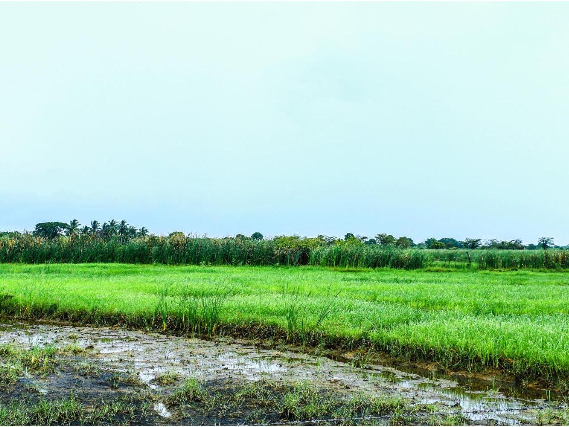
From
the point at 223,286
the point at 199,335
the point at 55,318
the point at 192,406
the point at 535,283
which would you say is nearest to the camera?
the point at 192,406

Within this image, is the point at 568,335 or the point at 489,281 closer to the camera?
the point at 568,335

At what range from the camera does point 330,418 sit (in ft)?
12.8

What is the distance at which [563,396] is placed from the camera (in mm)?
4685

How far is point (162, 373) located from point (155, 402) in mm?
932

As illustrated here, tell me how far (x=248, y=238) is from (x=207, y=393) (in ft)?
74.7

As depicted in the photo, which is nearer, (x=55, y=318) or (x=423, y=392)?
(x=423, y=392)

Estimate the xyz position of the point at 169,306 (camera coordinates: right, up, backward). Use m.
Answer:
(-2.00, -1.61, -8.09)

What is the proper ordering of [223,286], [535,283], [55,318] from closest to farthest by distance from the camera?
[55,318] → [223,286] → [535,283]

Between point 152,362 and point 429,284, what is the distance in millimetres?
9324

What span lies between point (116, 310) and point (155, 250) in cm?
1569

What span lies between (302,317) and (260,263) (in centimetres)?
1687

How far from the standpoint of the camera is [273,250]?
24524mm

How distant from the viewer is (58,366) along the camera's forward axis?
5.15 metres

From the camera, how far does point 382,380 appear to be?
5091 millimetres

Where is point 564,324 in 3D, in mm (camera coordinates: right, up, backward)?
(3996, -1591, -6805)

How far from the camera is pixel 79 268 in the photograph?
17.2 meters

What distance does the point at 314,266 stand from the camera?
22679mm

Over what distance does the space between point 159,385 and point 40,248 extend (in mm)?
21680

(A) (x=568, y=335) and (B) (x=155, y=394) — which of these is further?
(A) (x=568, y=335)

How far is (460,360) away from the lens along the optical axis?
5.58m

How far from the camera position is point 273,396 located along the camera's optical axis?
4322 mm

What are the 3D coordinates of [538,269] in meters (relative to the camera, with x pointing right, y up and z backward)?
(13.01, -2.88, -24.35)
